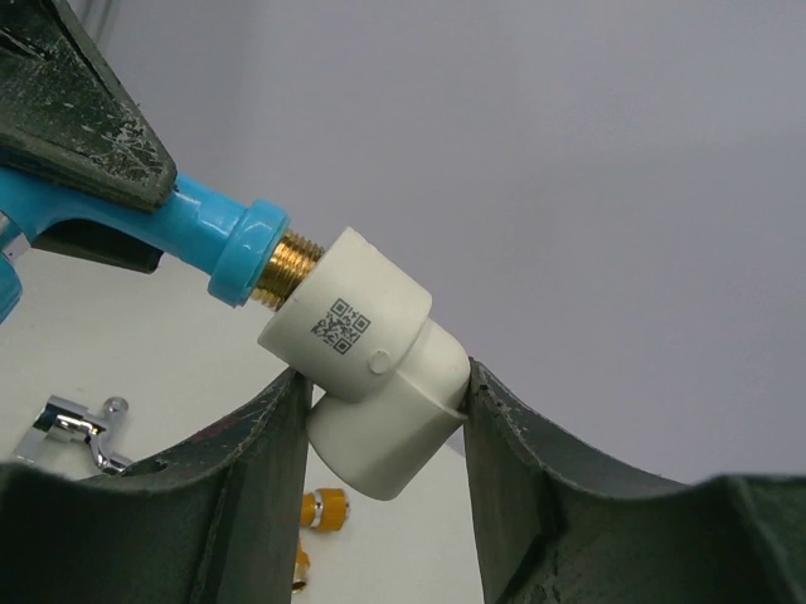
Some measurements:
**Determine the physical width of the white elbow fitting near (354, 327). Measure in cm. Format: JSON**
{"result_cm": 5.4}

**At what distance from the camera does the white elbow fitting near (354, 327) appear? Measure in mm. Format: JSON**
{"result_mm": 116}

